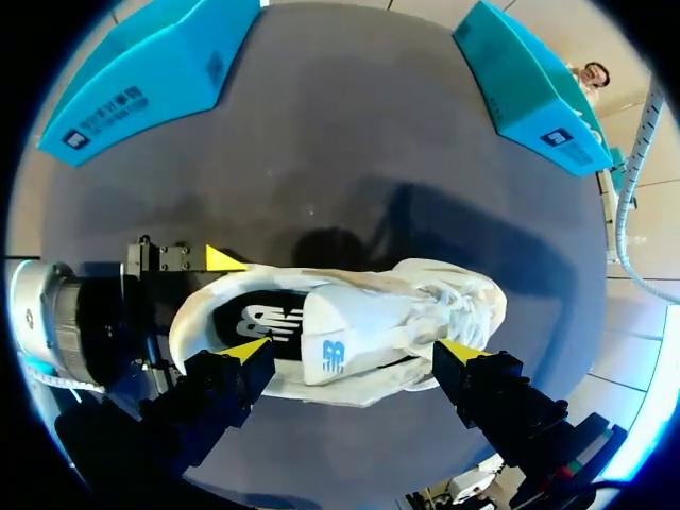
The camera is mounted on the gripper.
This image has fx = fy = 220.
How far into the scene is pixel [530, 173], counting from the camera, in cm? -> 28.0
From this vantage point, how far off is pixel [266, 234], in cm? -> 20.2
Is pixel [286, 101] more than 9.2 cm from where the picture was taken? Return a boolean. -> true
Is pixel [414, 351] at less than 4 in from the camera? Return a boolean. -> false
